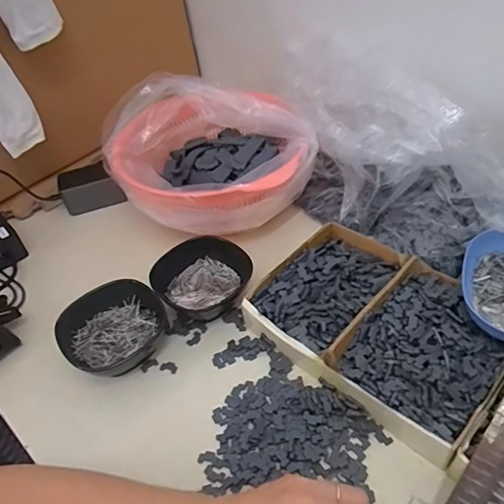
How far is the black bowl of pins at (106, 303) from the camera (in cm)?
49.3
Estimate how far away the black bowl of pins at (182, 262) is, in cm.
53.4
